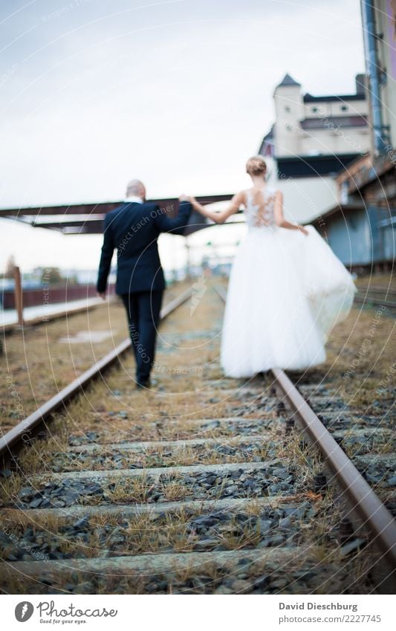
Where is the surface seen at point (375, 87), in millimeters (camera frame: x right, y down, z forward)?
(2648, -3402, 8297)

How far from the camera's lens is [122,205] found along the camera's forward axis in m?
4.45

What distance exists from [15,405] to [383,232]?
45.6 feet

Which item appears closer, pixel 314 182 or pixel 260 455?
pixel 260 455

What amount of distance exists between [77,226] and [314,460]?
3.57 meters

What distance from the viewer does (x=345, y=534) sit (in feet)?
6.84

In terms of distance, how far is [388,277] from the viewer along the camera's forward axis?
13.4 meters

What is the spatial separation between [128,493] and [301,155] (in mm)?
20114

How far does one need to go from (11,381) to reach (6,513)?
3330 millimetres

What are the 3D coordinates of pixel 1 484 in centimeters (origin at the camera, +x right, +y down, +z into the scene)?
(-96, 83, 272)

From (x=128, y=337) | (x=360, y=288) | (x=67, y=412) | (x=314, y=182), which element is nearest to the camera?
(x=67, y=412)

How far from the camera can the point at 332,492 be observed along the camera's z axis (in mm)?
2418

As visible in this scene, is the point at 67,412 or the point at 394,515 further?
the point at 67,412

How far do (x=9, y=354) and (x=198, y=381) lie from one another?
11.1 ft

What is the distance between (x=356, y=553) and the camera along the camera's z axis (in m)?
1.95

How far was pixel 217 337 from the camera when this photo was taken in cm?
809

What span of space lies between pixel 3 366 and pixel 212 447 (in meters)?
4.17

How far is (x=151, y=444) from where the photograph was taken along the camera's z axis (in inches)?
131

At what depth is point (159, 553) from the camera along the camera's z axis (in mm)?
2088

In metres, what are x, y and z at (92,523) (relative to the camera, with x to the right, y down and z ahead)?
(-0.44, 0.87, 2.34)

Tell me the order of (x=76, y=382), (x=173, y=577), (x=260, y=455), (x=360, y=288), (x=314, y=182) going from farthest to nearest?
1. (x=314, y=182)
2. (x=360, y=288)
3. (x=76, y=382)
4. (x=260, y=455)
5. (x=173, y=577)

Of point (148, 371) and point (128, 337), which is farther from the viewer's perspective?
point (128, 337)

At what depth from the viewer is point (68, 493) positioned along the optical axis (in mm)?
2674
